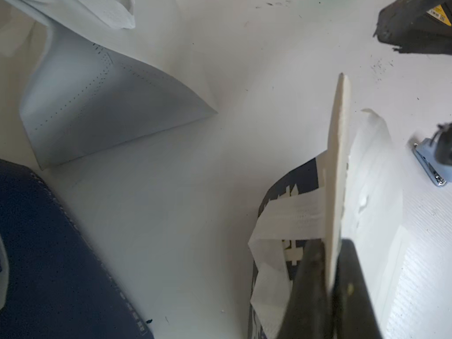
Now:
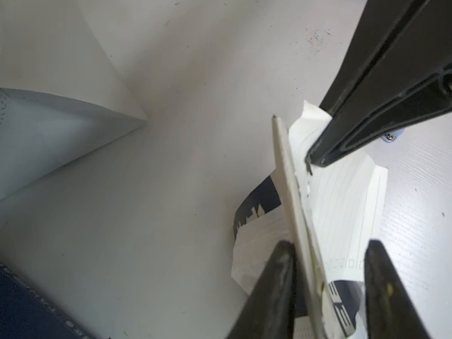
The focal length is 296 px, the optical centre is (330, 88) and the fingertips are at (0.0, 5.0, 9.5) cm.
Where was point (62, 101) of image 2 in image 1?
[162, 78]
